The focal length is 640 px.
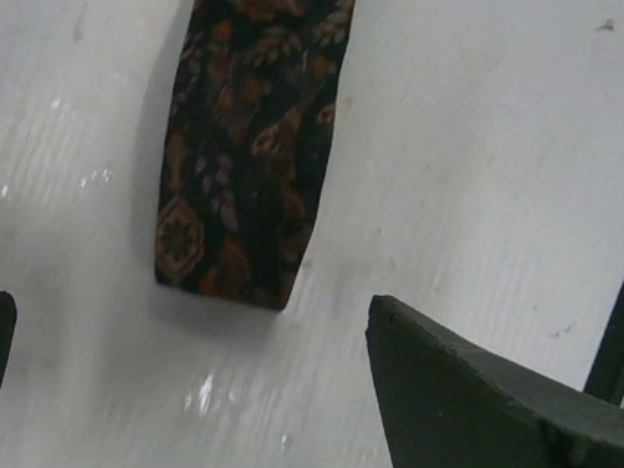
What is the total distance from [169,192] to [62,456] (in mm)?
88

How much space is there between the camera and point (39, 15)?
0.550ft

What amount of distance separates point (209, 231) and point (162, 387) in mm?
54

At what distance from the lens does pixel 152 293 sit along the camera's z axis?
0.185 meters

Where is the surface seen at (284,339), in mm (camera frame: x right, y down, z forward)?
(-9, 33, 199)

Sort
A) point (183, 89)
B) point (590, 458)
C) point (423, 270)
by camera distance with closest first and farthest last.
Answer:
point (590, 458)
point (183, 89)
point (423, 270)

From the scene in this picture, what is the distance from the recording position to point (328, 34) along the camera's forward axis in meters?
0.178

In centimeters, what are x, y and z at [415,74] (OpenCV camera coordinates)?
(3.1, -4.9, 20.2)

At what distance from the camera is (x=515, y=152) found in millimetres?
215

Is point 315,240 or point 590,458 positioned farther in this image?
point 315,240

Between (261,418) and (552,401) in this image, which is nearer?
(552,401)

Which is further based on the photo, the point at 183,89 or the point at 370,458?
the point at 370,458

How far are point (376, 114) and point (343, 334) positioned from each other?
0.226ft

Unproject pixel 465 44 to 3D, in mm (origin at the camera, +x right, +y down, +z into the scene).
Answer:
(47, -58, 207)

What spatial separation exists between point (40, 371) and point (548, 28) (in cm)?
18.9

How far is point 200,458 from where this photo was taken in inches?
7.66

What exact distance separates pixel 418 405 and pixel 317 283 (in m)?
0.086

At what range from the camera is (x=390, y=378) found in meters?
0.135

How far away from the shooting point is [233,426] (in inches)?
7.74

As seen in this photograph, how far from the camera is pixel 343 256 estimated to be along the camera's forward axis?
7.93 inches

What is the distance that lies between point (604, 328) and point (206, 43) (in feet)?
0.535

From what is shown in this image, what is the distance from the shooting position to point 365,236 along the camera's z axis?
0.666 feet

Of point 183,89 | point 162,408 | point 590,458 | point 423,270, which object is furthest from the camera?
point 423,270
